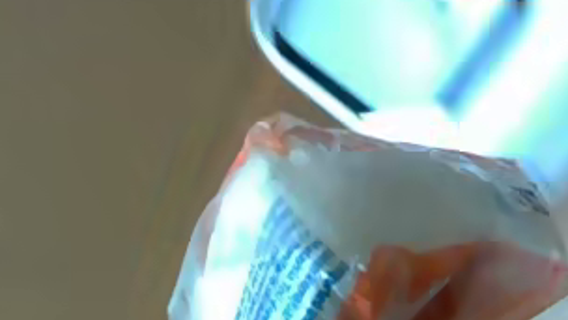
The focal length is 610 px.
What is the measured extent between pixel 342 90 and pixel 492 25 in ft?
0.196

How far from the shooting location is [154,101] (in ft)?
1.252

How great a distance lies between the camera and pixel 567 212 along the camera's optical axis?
25.0 centimetres

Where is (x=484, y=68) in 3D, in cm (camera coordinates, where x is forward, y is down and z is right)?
(20.2, -2.9, 6.4)

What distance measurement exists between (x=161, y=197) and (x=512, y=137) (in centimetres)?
30.5

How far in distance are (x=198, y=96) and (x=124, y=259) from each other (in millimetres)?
171

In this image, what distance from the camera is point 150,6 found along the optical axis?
0.329 metres

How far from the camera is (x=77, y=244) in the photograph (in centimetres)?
44.0

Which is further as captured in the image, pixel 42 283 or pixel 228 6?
pixel 42 283

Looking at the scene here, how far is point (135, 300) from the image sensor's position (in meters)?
0.548

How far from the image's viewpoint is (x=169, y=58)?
0.363 metres

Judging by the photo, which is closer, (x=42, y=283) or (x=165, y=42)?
(x=165, y=42)

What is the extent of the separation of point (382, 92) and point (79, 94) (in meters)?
0.192

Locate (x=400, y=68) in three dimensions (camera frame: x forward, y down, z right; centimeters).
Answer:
(21.9, -3.1, 4.0)

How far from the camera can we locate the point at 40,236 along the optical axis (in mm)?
412

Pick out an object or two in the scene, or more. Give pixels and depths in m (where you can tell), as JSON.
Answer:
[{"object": "small red-and-white packet", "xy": [372, 287]}, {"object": "white scanner", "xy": [449, 21], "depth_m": 0.204}]

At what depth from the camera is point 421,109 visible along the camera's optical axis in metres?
0.219

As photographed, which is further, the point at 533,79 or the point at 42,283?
the point at 42,283
